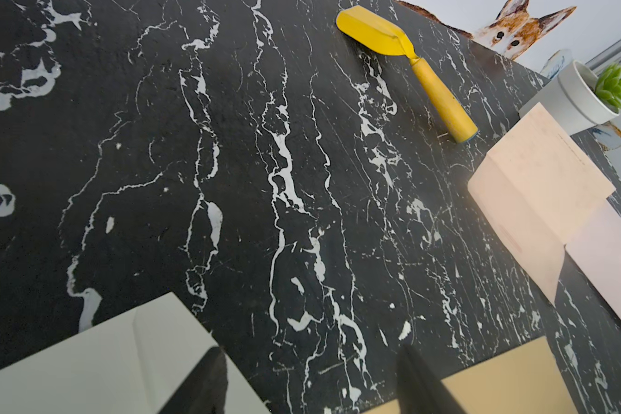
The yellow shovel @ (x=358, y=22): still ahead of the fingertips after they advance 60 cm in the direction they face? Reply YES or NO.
NO.
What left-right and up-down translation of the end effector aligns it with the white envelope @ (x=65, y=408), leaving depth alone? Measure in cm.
left 9.6, then down 3.8
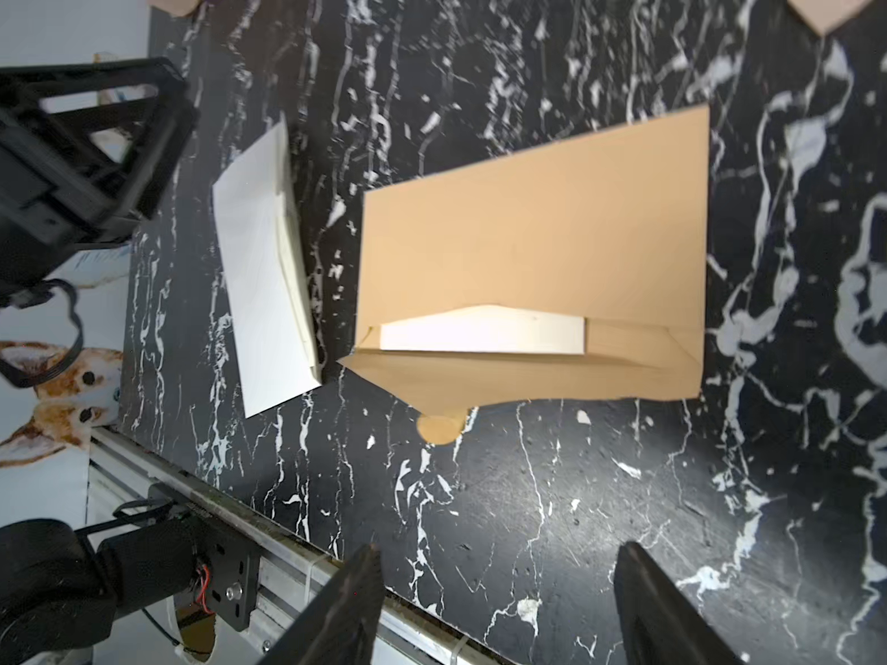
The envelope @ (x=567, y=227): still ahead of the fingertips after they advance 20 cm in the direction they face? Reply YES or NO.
NO.
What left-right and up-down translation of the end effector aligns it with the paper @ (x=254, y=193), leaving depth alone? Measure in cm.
left 21.9, then up 4.8
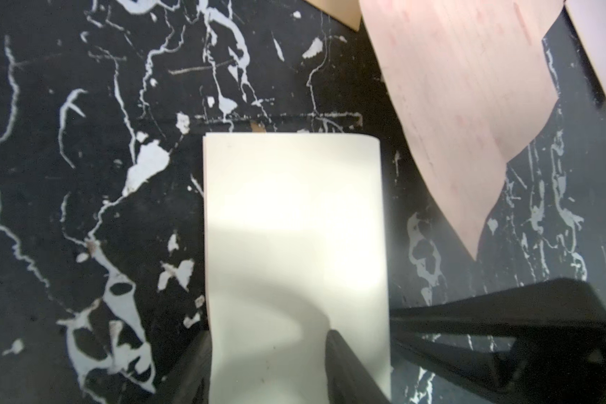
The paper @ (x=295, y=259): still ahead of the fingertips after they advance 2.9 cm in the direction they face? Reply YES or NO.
NO.
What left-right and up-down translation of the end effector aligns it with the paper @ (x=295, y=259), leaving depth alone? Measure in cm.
right 1.0, then up 2.5
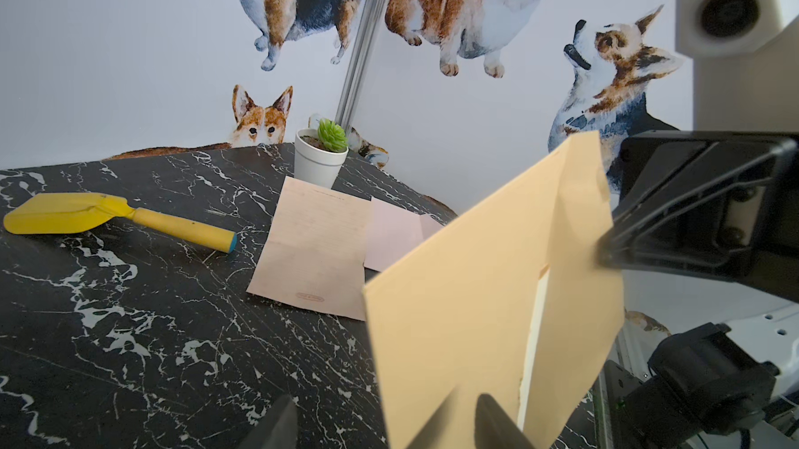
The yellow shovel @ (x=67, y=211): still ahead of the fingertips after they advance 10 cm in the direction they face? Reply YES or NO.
YES.
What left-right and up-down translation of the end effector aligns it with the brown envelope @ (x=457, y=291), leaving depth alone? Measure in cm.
right 2.0, then up 3.8
